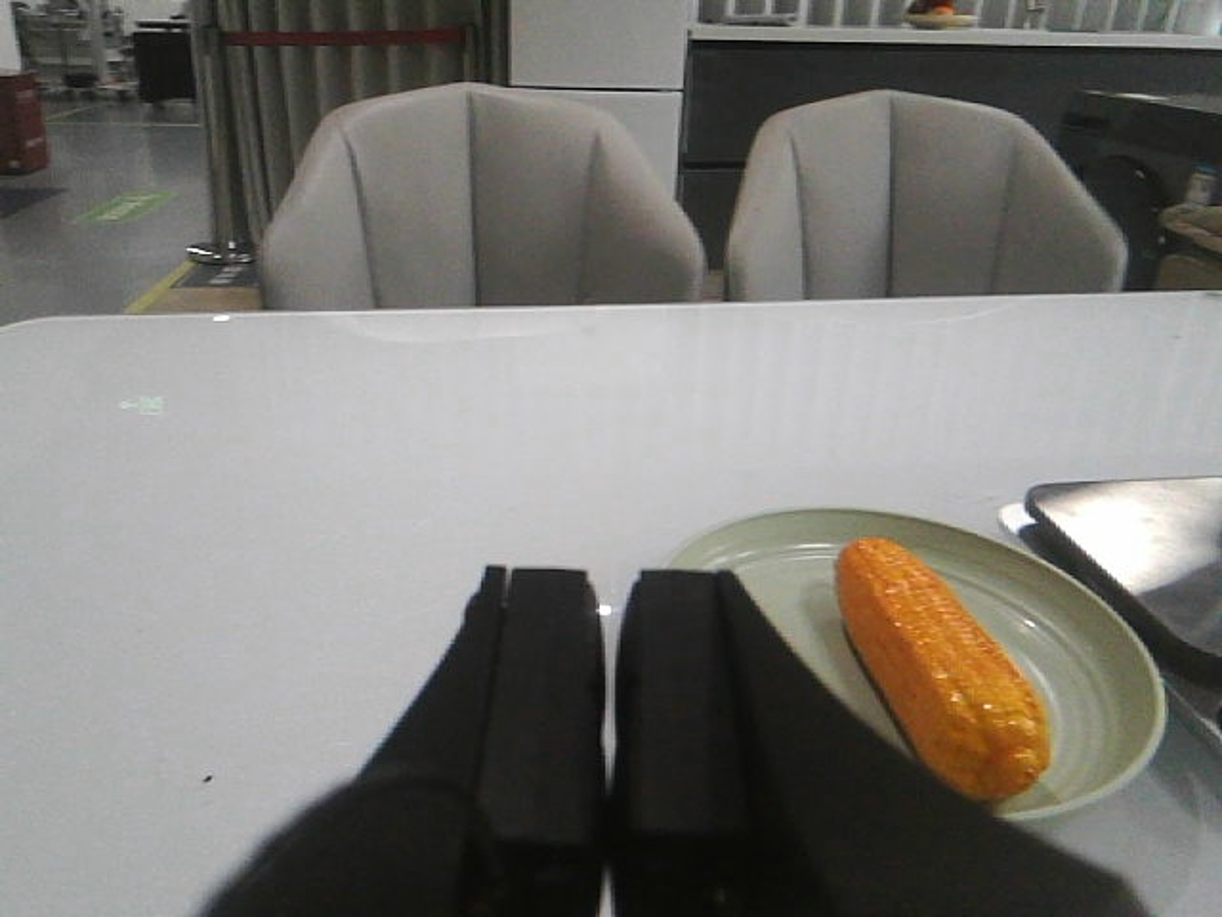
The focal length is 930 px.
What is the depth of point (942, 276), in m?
1.21
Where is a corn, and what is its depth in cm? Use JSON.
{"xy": [974, 721], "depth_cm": 31.5}
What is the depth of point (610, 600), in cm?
44.3
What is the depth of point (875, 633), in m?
0.37
